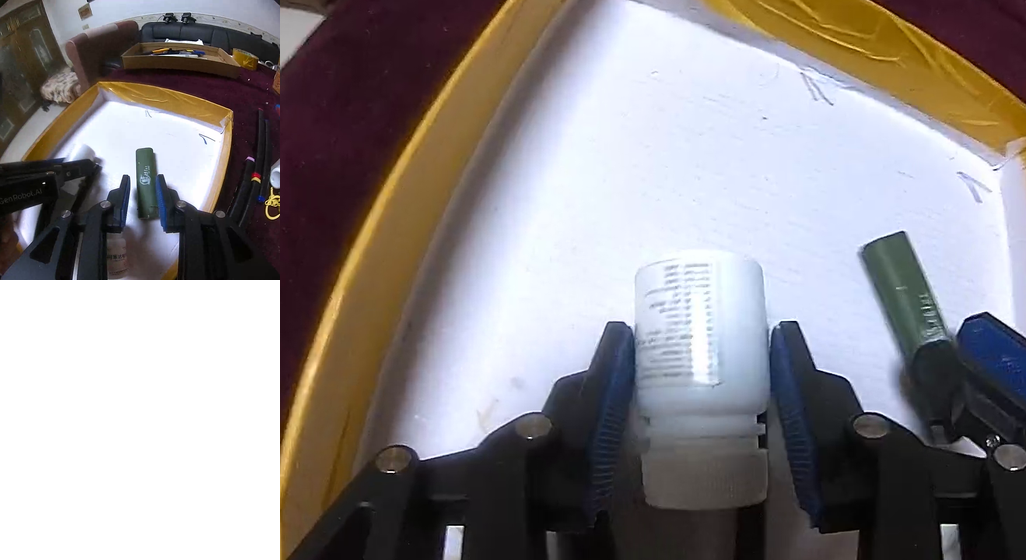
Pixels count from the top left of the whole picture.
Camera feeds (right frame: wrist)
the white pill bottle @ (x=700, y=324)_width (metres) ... 0.030
